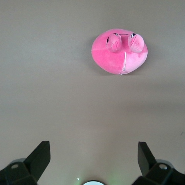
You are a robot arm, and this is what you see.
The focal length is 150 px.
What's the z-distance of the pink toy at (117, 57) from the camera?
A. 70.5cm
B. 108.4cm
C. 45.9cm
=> C.
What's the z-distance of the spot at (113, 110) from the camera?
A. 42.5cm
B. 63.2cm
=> B.
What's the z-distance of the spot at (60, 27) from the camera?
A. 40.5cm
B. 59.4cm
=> B.
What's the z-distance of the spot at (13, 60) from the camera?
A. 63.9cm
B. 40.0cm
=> A.
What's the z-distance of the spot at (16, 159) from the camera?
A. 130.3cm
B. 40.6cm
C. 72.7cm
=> C.
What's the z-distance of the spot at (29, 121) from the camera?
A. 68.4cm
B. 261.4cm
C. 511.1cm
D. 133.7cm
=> A.
